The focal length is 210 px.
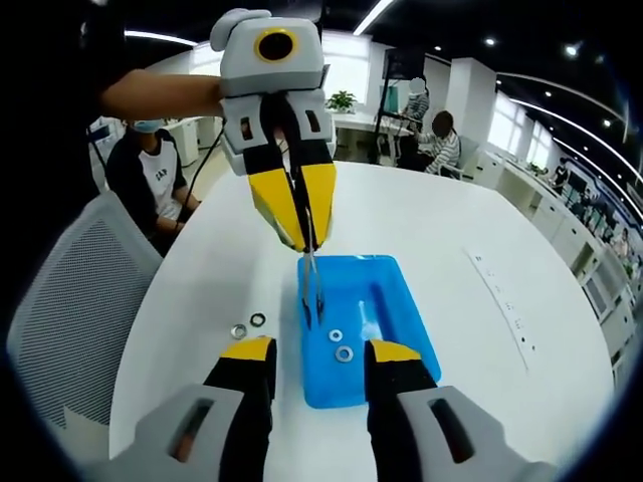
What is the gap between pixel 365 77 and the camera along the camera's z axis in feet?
10.183

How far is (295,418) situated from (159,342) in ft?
0.603

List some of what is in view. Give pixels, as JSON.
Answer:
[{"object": "grey mesh chair", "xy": [69, 310]}]

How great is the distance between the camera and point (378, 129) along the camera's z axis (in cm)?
164.7

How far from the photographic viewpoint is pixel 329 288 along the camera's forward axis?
0.278 meters

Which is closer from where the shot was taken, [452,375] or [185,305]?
[452,375]

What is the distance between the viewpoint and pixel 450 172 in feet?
5.704

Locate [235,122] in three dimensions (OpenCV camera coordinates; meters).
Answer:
(-0.060, -0.084, 0.118)

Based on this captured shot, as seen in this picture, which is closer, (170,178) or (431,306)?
(431,306)

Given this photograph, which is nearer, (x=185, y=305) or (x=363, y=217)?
(x=185, y=305)

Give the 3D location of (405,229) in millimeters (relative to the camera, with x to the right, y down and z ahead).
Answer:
(168, -33, 413)

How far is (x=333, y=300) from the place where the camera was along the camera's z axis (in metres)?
0.267

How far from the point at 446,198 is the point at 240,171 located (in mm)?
642

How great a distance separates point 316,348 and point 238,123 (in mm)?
224

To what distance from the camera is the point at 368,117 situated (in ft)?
7.790

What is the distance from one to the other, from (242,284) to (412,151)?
2393 mm

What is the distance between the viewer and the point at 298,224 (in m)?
0.108

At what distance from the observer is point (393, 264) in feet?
0.837
